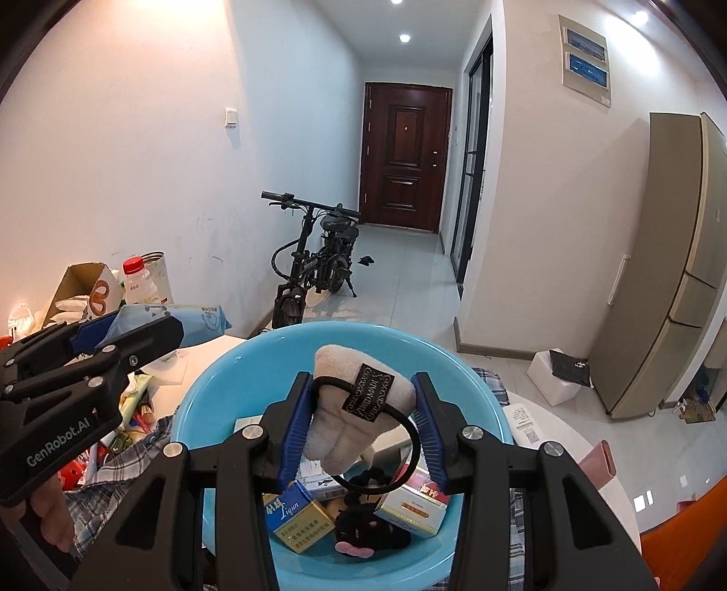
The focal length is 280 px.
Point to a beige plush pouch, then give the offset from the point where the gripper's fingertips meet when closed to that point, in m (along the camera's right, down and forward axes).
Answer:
[349,409], offset (-0.006, 0.002, -0.029)

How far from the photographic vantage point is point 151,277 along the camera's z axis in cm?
37.3

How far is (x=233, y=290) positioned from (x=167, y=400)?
110.5 cm

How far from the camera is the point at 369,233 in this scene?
11.872ft

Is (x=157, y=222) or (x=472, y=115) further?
(x=472, y=115)

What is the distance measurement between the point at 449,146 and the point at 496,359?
2.92m

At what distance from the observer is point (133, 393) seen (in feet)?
1.00

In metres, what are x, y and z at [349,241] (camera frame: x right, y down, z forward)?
(-0.100, -0.459, 1.935)

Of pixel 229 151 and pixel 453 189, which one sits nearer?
pixel 229 151

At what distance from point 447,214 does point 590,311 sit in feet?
7.63

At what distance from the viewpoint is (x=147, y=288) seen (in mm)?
359

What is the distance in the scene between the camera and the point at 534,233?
1189 mm

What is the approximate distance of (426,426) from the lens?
89 millimetres

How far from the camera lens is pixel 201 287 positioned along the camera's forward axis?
1.10m

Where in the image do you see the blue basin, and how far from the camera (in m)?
(214, 395), 0.244 m

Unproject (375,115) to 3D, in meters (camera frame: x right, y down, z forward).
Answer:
(0.172, -2.608, 3.155)

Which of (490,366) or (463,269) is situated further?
(463,269)

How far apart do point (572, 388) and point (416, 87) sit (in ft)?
12.46

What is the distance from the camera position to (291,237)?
1.95m
